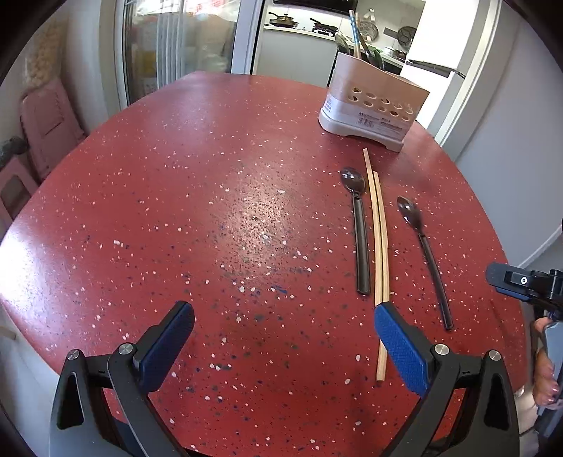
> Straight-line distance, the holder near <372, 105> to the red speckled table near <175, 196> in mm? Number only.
294
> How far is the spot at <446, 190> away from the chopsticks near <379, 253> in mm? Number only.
250
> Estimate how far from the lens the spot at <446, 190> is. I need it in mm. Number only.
291
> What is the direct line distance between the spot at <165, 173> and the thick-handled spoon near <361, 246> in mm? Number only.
203
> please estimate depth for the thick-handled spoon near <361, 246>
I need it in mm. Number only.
178
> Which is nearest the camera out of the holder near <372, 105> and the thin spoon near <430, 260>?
thin spoon
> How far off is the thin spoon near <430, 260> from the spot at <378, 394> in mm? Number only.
141
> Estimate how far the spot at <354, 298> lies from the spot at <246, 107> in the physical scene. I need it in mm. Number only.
343
